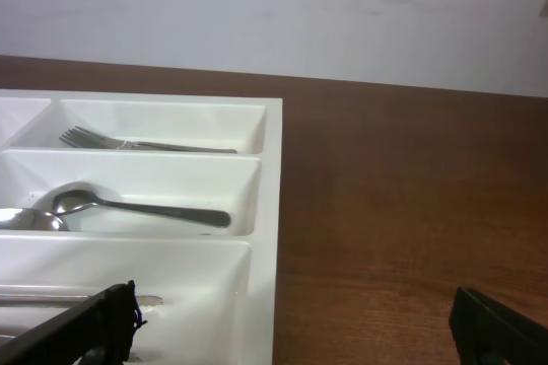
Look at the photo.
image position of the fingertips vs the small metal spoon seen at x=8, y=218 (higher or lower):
Lower.
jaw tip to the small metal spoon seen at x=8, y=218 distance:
28 cm.
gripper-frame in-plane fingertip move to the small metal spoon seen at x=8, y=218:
23 cm to the left, 6 cm down.
